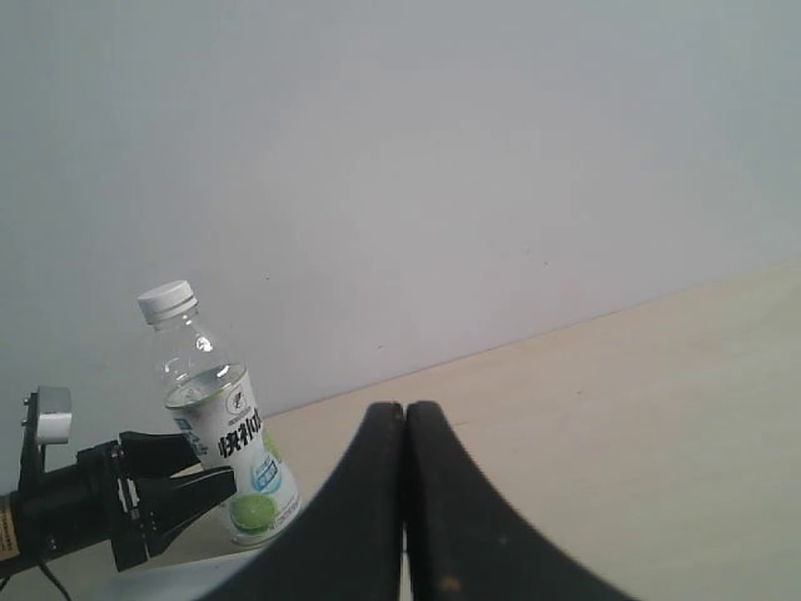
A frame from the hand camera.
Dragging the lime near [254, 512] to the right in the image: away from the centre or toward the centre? toward the centre
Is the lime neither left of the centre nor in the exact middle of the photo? no
